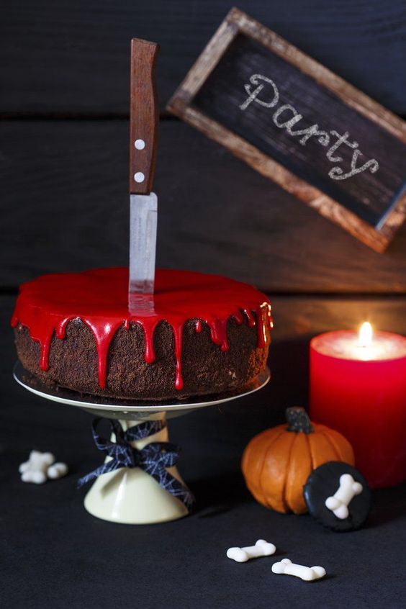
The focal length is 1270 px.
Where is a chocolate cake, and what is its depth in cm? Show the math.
Pixel: (143, 337)
Edges: (16, 330), (268, 339)
Span in pixels = sqrt((268 - 16)^2 + (339 - 330)^2) = 252 px
Physical span: about 16.6 cm
Depth = focal length * physical span / span in pixels = 1270 * 16.6 / 252 = 83.7 cm
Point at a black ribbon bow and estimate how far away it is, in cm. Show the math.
Pixel: (141, 457)
Edges: (92, 431), (193, 496)
Span in pixels = sqrt((193 - 92)^2 + (496 - 431)^2) = 120 px
Physical span: about 8.6 cm
Depth = focal length * physical span / span in pixels = 1270 * 8.6 / 120 = 91.0 cm
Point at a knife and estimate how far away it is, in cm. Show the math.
Pixel: (143, 168)
Edges: (139, 304), (143, 40)
Span in pixels = sqrt((143 - 139)^2 + (304 - 40)^2) = 264 px
Physical span: about 17.8 cm
Depth = focal length * physical span / span in pixels = 1270 * 17.8 / 264 = 85.6 cm
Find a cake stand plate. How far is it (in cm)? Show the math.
Pixel: (134, 481)
Edges: (17, 362), (188, 511)
Span in pixels = sqrt((188 - 17)^2 + (511 - 362)^2) = 227 px
Physical span: about 16.1 cm
Depth = focal length * physical span / span in pixels = 1270 * 16.1 / 227 = 90.1 cm
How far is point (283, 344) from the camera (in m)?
1.02
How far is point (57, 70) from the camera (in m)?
0.99
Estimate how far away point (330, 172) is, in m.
0.98
